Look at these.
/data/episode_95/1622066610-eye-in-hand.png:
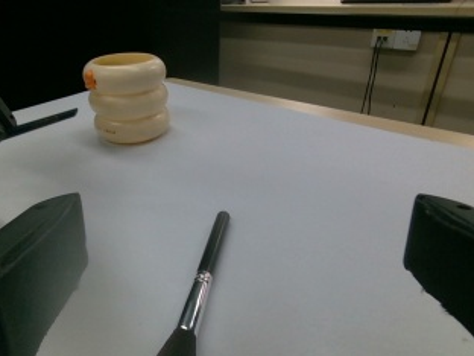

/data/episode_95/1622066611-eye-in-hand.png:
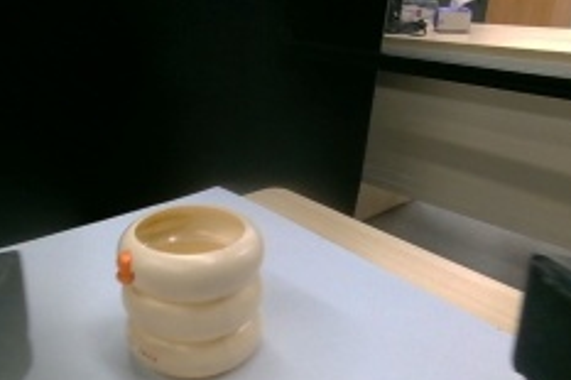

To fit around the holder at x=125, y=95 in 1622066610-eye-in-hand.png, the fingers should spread 0.096 metres.
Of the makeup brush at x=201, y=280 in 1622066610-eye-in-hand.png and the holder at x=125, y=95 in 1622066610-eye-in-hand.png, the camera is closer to the makeup brush.
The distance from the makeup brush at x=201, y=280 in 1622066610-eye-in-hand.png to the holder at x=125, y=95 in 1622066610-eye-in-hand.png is 0.263 metres.
